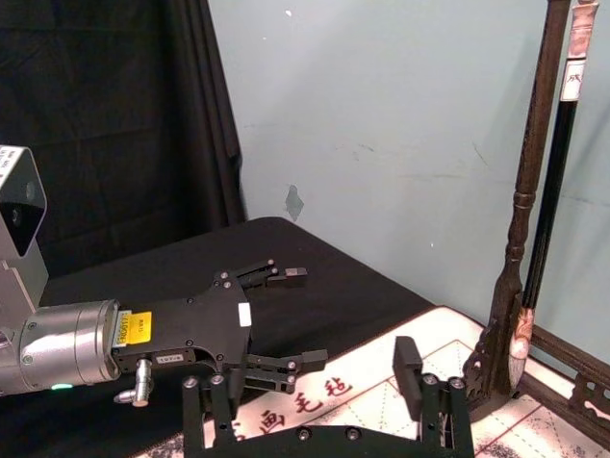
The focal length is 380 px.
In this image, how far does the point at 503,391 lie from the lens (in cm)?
30.7

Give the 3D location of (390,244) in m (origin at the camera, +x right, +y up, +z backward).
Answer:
(0.117, -0.022, -0.521)

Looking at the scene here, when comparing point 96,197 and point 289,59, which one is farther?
point 96,197

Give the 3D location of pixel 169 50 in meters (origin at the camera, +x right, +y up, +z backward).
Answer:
(-0.272, 0.360, -0.756)

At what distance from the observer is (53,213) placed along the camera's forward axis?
0.725 meters

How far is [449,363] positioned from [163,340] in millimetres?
277

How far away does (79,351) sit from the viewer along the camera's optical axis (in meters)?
0.236

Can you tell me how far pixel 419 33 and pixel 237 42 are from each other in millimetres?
423

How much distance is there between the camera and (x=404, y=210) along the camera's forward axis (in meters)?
0.480

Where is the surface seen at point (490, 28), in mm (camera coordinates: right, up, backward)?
(163, 177, -331)

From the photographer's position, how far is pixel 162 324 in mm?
261

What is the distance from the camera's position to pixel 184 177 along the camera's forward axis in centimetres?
85.5

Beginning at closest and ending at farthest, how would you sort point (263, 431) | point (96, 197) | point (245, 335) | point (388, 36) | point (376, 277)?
point (245, 335) < point (263, 431) < point (388, 36) < point (376, 277) < point (96, 197)

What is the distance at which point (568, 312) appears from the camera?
1.135 feet

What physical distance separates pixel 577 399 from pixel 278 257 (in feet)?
1.392

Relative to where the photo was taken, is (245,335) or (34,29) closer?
(245,335)

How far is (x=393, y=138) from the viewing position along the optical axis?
1.510 ft

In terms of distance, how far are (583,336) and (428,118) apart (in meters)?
0.257

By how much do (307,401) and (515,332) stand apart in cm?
19.4

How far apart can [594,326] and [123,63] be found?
2.727 feet

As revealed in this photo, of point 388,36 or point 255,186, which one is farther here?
point 255,186

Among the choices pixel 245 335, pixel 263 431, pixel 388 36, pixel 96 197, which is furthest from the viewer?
pixel 96 197

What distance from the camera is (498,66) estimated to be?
0.334 meters
